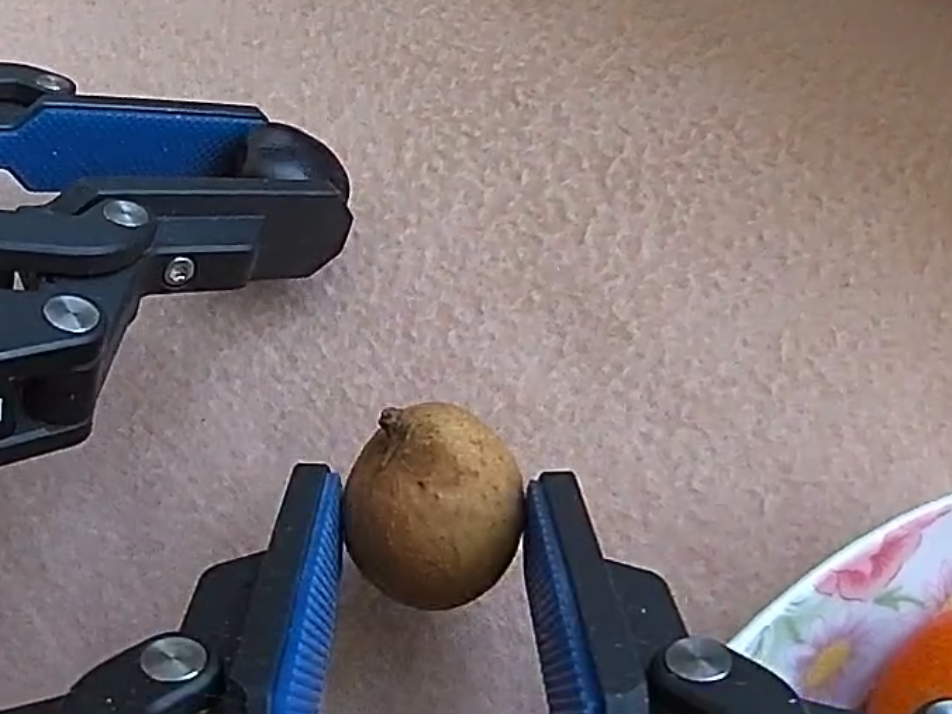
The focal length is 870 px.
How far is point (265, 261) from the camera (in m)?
0.154
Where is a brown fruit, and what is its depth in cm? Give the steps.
Location: (435, 489)
Endpoints: (390, 596), (478, 420)
Size in the image = √((478 - 390)² + (596 - 420)²) = 197 px
Physical size ≈ 3.0 cm
Distance = focal length · physical size / size in the image = 870 · 3.0 / 197 = 13.2 cm
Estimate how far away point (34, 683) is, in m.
0.128
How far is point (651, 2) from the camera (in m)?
0.213
